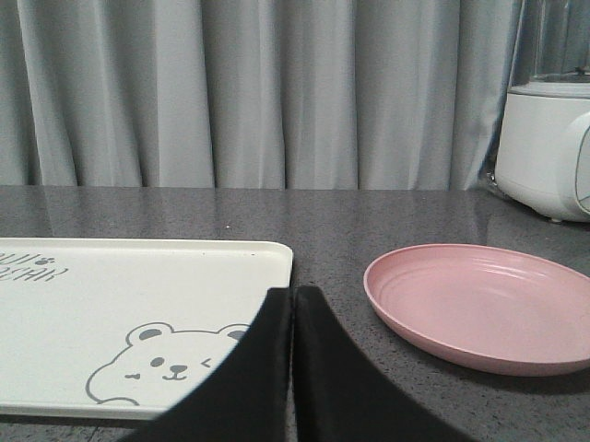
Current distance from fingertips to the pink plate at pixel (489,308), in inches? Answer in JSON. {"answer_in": 12.5}
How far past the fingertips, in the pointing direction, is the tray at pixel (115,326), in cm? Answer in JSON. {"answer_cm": 21.1}
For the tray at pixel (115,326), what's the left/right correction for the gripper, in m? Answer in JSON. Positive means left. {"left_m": 0.142}
